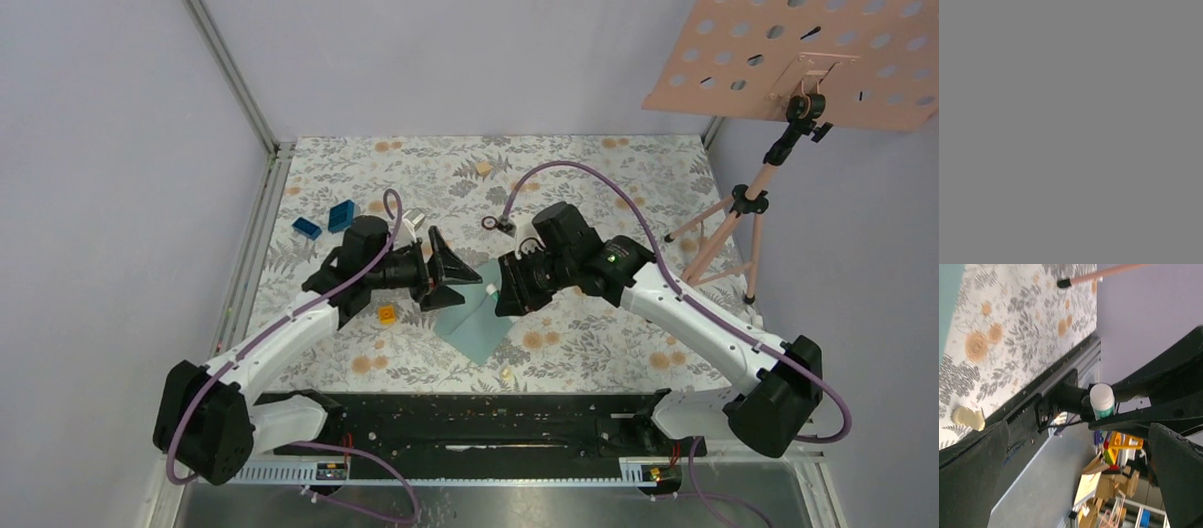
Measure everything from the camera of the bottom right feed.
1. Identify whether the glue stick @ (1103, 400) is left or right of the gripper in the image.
Right
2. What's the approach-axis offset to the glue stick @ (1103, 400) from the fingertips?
Approximately 4.3 centimeters
